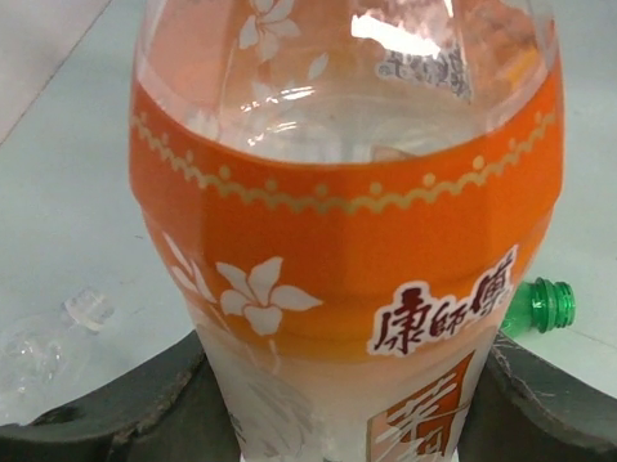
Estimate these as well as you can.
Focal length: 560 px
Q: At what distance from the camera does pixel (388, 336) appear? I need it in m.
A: Its depth is about 0.068 meters.
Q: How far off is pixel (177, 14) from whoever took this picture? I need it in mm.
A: Approximately 69 millimeters.
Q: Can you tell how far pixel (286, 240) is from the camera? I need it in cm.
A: It's about 6.1 centimeters away.
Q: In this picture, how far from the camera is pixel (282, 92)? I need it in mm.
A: It's about 63 millimeters away.
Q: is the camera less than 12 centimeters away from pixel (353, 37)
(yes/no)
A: Yes.
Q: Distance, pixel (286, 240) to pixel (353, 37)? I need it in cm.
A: I'd say 2.4 centimeters.
